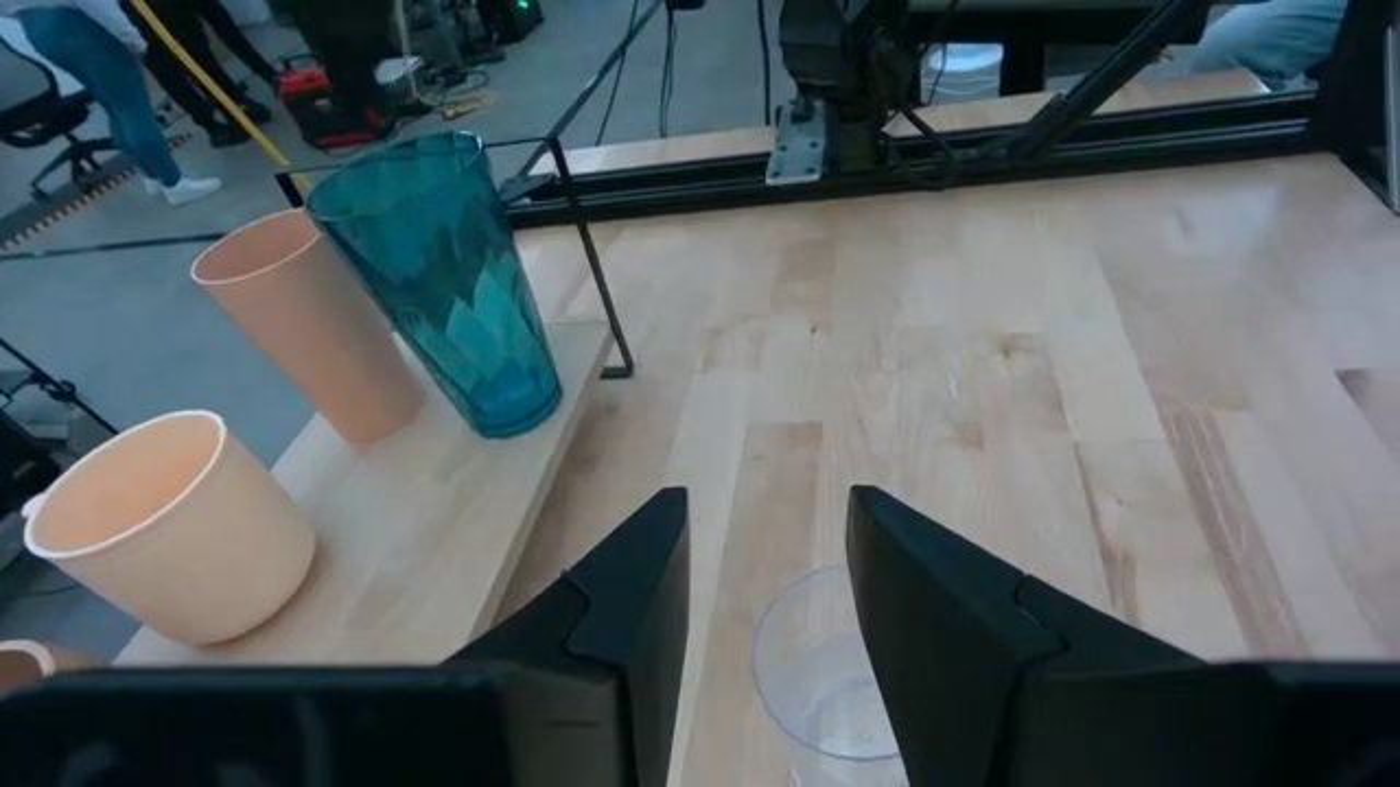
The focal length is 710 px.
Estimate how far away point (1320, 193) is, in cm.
50.4
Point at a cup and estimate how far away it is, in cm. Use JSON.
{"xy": [167, 523], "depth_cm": 29.3}
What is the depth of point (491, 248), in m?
0.35
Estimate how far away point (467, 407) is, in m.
0.41
